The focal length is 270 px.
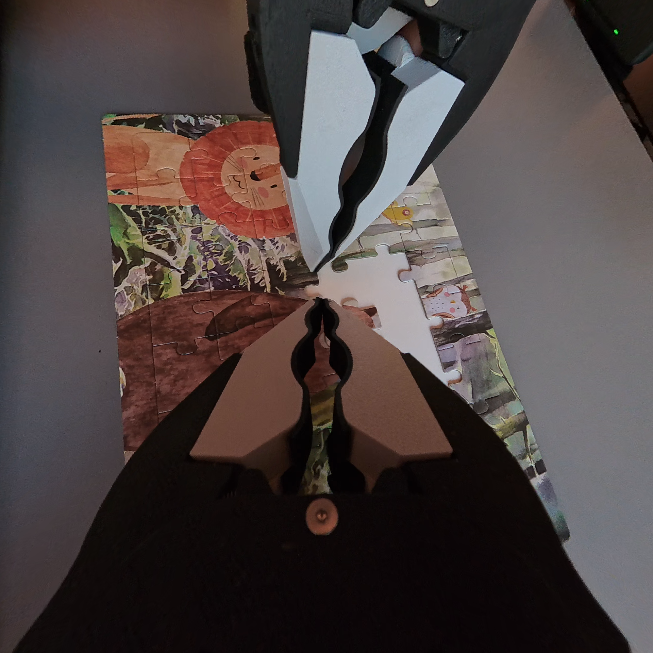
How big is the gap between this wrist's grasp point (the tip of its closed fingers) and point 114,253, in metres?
0.118

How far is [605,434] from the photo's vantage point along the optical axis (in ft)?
0.569

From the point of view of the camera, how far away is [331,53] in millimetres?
79

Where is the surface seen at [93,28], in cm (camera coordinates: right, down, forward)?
(-15.8, -20.2, 18.6)

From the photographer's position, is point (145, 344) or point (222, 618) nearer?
point (222, 618)

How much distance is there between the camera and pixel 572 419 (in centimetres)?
17.2

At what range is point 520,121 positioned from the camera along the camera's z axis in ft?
0.780

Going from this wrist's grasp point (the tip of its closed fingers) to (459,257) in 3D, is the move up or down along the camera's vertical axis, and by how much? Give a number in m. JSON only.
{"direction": "up", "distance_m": 0.034}

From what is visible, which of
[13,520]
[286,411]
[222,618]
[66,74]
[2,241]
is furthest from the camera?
[66,74]

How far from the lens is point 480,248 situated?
0.639 feet

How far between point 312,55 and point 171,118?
0.151 meters

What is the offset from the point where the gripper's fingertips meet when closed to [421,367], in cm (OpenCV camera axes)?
(3.3, 2.7, -6.3)

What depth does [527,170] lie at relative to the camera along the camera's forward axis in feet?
0.733

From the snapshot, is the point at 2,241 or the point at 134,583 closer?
the point at 134,583

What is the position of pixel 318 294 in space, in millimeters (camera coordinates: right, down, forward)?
(-5, -19, 165)

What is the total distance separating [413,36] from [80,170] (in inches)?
7.27

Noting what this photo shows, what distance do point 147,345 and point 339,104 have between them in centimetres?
13.7

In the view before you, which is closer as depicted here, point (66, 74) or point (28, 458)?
point (28, 458)

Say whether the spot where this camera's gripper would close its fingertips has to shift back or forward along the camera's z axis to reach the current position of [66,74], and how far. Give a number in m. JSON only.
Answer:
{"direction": "forward", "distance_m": 0.020}

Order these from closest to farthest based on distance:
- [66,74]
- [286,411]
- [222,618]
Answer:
[222,618]
[286,411]
[66,74]

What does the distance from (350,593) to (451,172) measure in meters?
0.248

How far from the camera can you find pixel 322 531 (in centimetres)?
5.2

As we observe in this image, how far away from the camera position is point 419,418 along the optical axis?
7.3 centimetres

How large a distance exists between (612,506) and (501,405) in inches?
3.37

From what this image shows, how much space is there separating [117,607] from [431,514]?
0.169 ft

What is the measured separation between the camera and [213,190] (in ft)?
0.558

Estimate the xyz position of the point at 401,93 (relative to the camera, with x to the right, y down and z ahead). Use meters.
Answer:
(0.026, -0.081, 0.095)
